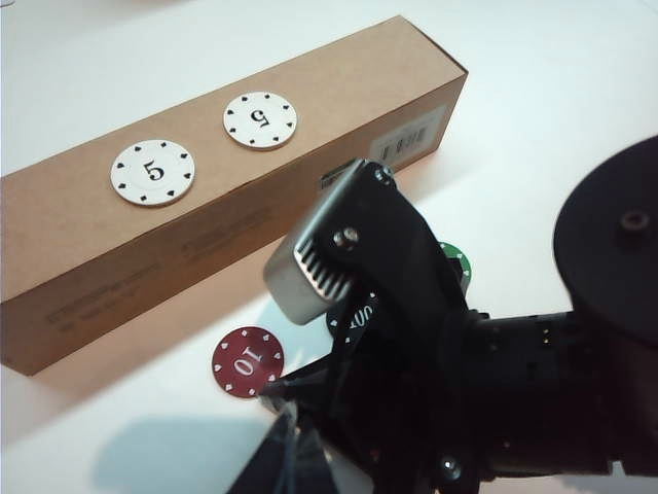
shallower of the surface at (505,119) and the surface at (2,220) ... The surface at (2,220).
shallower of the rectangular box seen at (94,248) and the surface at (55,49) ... The rectangular box seen at (94,248).
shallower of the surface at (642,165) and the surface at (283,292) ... The surface at (642,165).
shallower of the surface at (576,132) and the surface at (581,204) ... The surface at (581,204).
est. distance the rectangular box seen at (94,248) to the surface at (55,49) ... 23.1 centimetres.
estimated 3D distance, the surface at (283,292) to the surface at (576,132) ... 31.1 centimetres.
